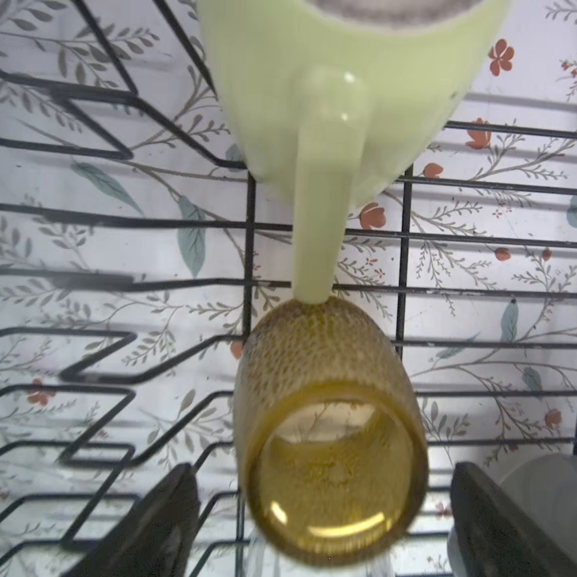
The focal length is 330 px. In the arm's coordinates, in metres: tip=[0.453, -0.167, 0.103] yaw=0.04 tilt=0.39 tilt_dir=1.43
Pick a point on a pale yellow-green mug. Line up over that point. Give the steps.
Pale yellow-green mug: pixel (345, 77)
Spot straight below the gripper: (313, 371)
Error right in the image ≈ 0.003 m
Error up in the image ≈ 0.090 m
Image right, in the arm's axes = (cos(yaw), sin(yaw)) = (cos(0.04), sin(0.04)) = (0.999, 0.040)
Image up, in the arm's axes = (-sin(yaw), cos(yaw)) = (-0.040, 0.999)
Move = error right × image right + error up × image up = 0.003 × (0.999, 0.040) + 0.090 × (-0.040, 0.999) = (-0.001, 0.090) m
New position = tip + move = (0.453, -0.167) + (-0.001, 0.090) = (0.452, -0.077) m
Distance to move = √((-0.001)² + 0.090²) = 0.090 m
Already lined up (within 0.02 m)? 0.090 ≥ 0.02, so no
